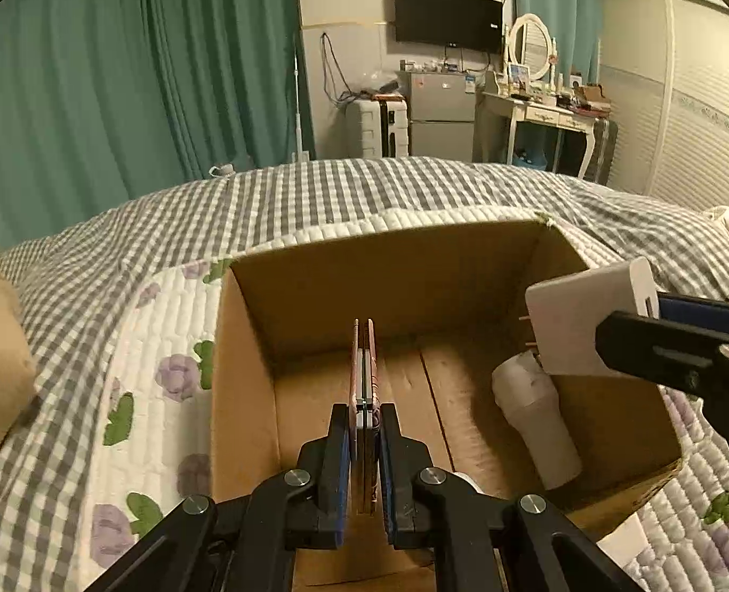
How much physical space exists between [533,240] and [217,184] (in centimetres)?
47.3

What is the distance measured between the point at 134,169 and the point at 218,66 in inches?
36.49

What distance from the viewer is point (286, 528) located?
0.059m

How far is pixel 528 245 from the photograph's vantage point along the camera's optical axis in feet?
0.723

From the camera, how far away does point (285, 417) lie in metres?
0.227

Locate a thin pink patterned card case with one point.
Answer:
(362, 376)

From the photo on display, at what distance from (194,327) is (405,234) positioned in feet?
0.706

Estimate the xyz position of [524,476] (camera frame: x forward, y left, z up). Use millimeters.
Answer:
(188, -116, -125)

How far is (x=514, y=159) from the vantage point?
1872mm

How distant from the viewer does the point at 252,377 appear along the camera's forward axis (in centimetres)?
18.8

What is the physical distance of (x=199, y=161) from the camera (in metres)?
1.944

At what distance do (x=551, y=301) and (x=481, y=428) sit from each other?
0.143 metres

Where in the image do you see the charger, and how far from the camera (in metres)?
[582, 318], 0.099 metres

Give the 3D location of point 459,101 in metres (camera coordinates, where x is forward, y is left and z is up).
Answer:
(1.639, -0.557, 1.163)

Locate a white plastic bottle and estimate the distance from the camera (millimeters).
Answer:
(537, 419), 193 millimeters

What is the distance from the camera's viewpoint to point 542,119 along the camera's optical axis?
5.331 feet

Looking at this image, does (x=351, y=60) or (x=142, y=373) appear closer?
(x=142, y=373)

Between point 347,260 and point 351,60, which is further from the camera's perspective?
point 351,60

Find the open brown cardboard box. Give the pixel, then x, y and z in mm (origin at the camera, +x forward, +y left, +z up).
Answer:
(246, 392), at (168, 65, -52)

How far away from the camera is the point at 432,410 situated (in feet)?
0.757

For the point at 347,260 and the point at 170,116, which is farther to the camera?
the point at 170,116
